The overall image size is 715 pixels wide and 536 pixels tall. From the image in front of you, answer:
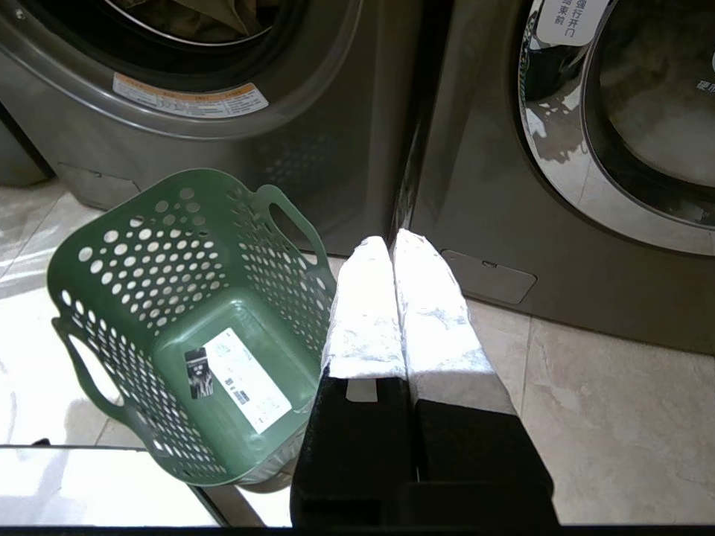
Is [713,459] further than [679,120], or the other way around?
[713,459]

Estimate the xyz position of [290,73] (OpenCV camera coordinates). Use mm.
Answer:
(-91, -266, 649)

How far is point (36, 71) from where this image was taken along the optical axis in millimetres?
698

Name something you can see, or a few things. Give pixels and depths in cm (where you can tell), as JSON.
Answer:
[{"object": "laundry basket", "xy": [186, 327], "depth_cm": 88.3}, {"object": "clothes", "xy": [200, 15]}]

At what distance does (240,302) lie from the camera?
2.983 feet

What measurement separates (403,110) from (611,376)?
2.082 feet

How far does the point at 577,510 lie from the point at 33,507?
777mm

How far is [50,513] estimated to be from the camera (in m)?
0.51

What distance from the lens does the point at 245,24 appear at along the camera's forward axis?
0.75 meters

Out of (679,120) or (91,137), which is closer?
(679,120)

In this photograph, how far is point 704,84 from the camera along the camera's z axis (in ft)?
1.57

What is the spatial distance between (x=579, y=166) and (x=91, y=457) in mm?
666

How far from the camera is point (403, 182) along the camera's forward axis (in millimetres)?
764

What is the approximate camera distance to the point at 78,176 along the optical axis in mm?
912

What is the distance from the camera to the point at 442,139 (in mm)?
636

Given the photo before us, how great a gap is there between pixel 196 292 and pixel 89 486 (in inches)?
15.28

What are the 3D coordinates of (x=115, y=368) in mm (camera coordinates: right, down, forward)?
(-295, 122, 575)
